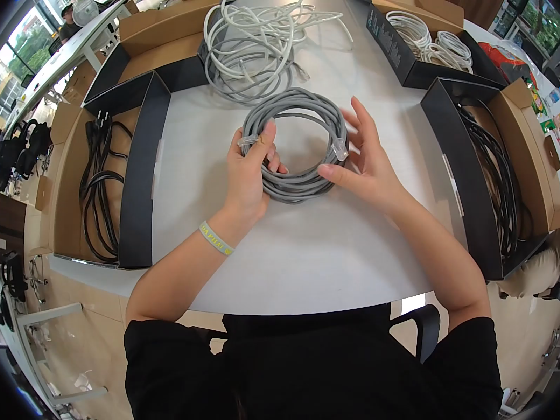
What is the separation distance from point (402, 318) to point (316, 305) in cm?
37.8

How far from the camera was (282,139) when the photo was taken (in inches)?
12.34

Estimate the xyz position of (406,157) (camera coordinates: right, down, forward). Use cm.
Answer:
(20.2, -8.1, 29.4)

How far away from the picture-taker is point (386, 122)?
0.309 m

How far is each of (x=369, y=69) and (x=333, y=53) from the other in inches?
3.22

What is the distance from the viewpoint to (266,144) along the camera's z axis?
0.729 ft

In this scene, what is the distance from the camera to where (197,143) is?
0.322 meters

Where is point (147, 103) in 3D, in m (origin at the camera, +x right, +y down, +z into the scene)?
(-0.221, -0.170, 0.272)

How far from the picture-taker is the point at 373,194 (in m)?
0.213

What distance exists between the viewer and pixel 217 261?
248mm

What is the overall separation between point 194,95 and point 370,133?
12.74 inches

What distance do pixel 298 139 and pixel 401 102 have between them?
214 millimetres

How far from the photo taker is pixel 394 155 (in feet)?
0.978

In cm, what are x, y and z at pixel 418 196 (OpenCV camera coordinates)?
(21.2, -1.7, 28.1)

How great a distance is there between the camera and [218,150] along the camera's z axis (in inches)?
12.52

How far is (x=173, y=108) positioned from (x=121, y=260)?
0.937 feet

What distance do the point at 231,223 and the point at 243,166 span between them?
0.068m

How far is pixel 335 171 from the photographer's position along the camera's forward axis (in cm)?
21.4
